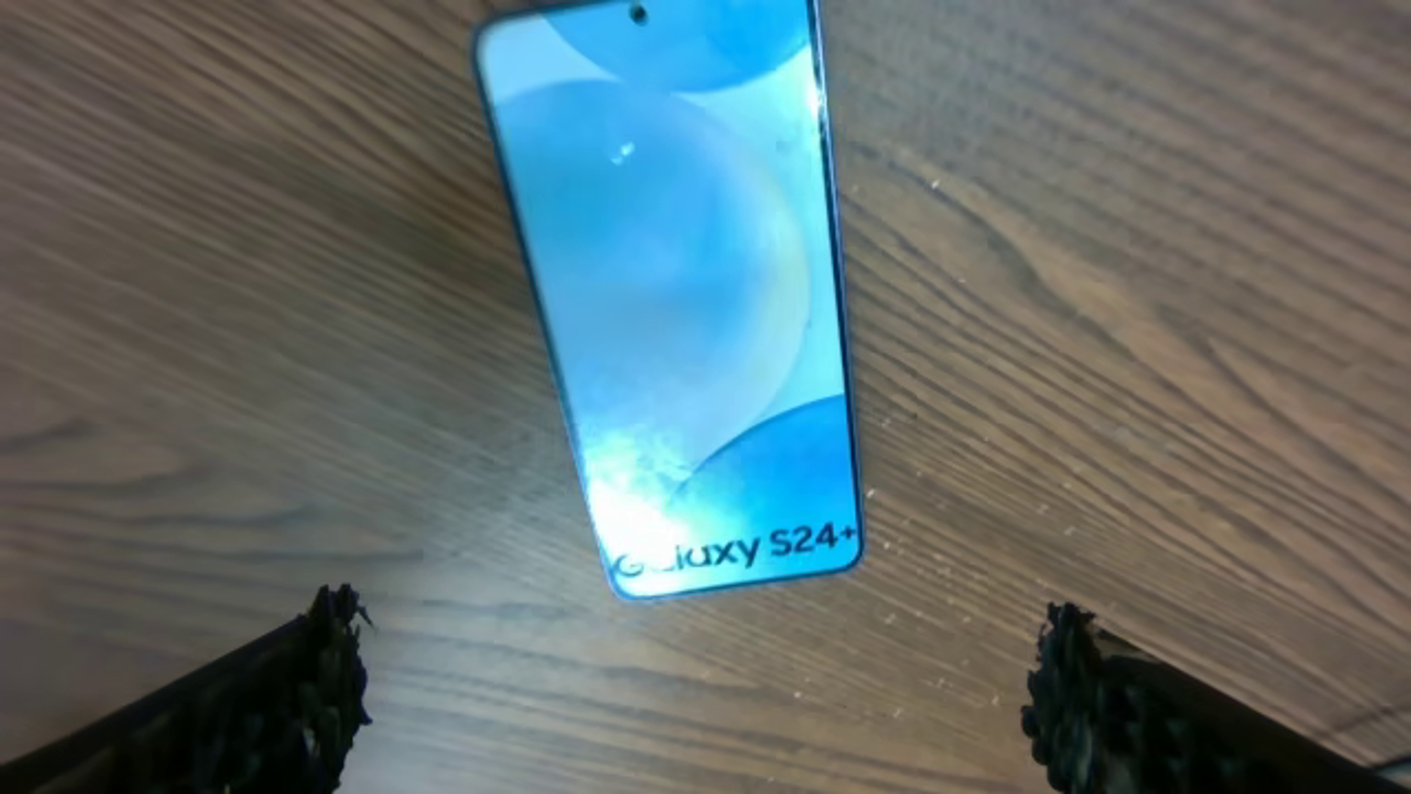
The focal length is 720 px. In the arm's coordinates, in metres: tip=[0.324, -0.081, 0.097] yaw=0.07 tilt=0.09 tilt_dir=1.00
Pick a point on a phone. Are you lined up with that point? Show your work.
Phone: pixel (653, 98)
Where the gripper would land: (684, 385)
Offset right in the image: about -0.007 m
Offset up in the image: about 0.069 m
Image right, in the arm's axes = (cos(yaw), sin(yaw)) = (cos(0.07), sin(0.07)) = (0.998, 0.070)
Image up, in the arm's axes = (-sin(yaw), cos(yaw)) = (-0.070, 0.998)
Move = offset right * image right + offset up * image up = -0.007 * (0.998, 0.070) + 0.069 * (-0.070, 0.998) = (-0.012, 0.068) m
Target = tip + move = (0.324, -0.081) + (-0.012, 0.068) = (0.312, -0.013) m
Length of the move = sqrt((-0.012)^2 + 0.068^2) = 0.069 m
Lined up (within 0.02 m)? 0.069 >= 0.02, so no
